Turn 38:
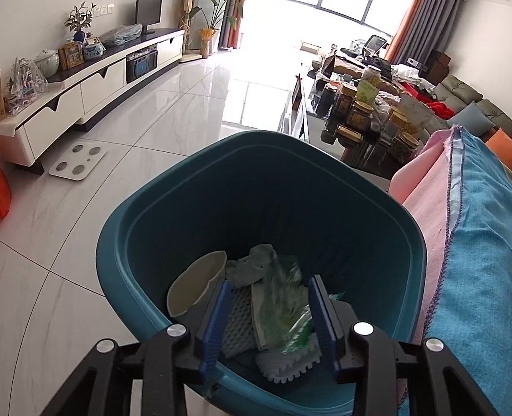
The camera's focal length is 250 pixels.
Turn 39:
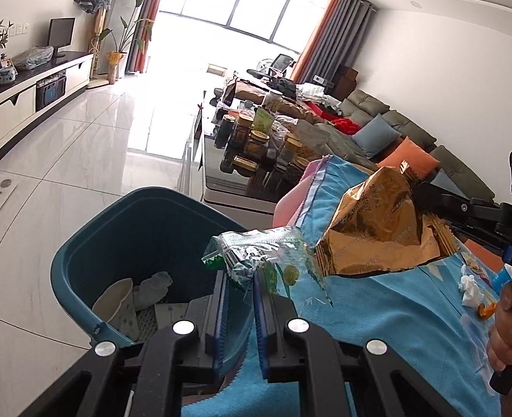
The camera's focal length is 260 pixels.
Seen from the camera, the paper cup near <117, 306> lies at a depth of 0.29 m.
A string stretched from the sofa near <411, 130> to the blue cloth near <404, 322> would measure 2.36 m.
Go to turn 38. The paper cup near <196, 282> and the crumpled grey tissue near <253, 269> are 0.07 m apart.
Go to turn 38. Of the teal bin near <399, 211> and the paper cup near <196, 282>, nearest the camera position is the teal bin.
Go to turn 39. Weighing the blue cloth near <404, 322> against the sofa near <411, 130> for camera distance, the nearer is the blue cloth.
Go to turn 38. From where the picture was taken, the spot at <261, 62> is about 2.80 m away.
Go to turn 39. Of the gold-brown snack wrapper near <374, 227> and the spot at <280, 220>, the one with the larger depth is the spot at <280, 220>.
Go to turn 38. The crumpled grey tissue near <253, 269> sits 0.28 m from the camera.
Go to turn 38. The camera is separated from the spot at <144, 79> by 1.73 m.
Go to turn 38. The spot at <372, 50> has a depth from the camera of 2.97 m.
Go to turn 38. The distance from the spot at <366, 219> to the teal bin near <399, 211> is 0.03 m.
